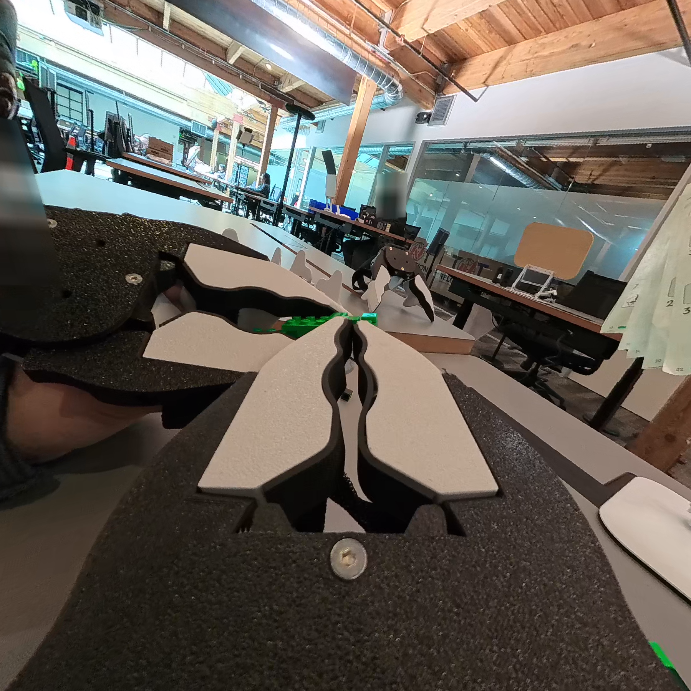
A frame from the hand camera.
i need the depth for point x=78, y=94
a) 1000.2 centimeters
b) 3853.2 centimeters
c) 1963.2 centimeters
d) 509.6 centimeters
d) 509.6 centimeters
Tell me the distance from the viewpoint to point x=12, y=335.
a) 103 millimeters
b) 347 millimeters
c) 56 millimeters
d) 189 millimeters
a) 103 millimeters
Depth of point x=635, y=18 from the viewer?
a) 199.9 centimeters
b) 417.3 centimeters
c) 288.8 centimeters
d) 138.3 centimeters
c) 288.8 centimeters
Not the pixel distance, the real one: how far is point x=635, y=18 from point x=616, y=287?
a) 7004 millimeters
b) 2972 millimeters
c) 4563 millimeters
b) 2972 millimeters
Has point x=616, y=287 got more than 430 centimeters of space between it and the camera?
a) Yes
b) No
b) No
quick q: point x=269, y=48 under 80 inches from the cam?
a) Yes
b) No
b) No
